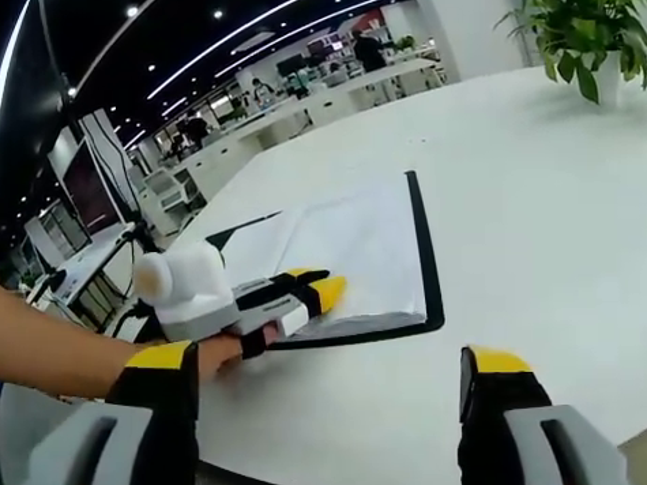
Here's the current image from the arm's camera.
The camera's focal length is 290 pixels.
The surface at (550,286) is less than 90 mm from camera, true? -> nope
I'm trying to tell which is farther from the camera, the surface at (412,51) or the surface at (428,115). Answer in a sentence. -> I think the surface at (412,51).
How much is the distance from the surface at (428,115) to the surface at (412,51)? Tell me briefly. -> ~4869 mm
